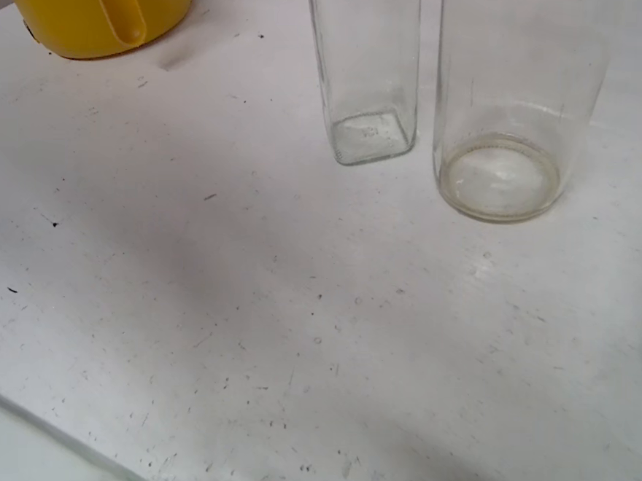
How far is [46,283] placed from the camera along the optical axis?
0.931ft

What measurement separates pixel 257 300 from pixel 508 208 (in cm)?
14.0

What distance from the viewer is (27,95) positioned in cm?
42.8

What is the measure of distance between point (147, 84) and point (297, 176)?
0.182 meters

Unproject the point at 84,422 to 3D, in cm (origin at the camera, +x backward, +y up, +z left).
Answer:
(-22.5, -8.0, 11.0)

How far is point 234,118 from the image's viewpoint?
0.368 m

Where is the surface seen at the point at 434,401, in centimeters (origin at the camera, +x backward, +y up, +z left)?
(-21.1, -6.6, -4.9)

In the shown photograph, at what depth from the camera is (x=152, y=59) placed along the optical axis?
442 millimetres

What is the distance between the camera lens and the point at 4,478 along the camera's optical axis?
0.692ft

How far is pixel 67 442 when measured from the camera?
0.218 metres

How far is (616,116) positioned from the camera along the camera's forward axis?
319 mm

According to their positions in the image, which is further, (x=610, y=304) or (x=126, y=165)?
(x=126, y=165)

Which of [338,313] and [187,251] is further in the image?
[187,251]

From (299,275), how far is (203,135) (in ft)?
0.484

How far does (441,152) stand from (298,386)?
13.6cm

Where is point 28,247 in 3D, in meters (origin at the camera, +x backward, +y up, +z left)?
(-0.307, -0.005, 0.183)

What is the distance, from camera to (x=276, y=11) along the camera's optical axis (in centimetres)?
47.3

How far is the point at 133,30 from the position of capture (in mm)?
405

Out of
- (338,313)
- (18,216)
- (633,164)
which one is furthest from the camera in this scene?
(18,216)

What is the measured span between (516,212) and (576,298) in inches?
2.05

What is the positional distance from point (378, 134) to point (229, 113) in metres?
0.125

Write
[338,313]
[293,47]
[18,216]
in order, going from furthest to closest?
[293,47] → [18,216] → [338,313]

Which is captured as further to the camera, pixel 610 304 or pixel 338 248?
pixel 338 248
